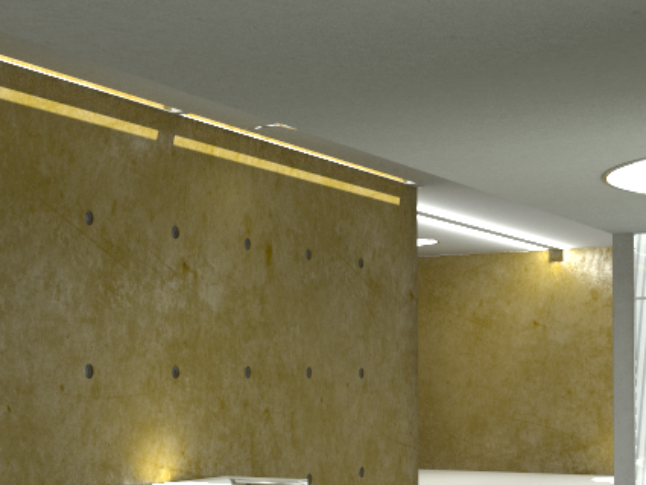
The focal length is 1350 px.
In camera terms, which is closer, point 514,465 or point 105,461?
point 105,461

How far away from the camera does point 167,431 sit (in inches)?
372

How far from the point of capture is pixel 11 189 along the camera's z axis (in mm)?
8139

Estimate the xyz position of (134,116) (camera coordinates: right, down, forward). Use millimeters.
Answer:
(-1293, -859, 9309)

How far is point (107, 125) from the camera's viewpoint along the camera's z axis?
9.03 meters

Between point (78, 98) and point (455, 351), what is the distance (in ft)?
41.4

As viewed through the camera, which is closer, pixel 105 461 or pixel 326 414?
pixel 105 461

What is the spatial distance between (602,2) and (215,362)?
5799 mm

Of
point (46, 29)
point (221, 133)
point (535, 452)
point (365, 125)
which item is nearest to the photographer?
point (46, 29)

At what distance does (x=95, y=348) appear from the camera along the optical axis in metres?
8.76

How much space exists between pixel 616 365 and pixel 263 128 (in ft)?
13.4

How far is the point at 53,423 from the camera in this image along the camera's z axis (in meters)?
8.34

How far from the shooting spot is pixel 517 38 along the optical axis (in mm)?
5286

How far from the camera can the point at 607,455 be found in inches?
761

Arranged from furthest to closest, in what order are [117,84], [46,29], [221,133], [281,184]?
[281,184], [221,133], [117,84], [46,29]

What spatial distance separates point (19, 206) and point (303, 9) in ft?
12.5

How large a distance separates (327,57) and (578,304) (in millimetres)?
14740

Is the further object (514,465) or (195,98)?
(514,465)

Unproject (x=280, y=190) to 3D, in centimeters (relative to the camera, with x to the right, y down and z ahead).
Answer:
(-35, -42, 1106)

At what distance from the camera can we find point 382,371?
12602mm

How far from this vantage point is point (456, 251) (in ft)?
66.5

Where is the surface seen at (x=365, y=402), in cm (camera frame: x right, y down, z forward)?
(39, 146, 1226)

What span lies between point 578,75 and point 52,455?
166 inches
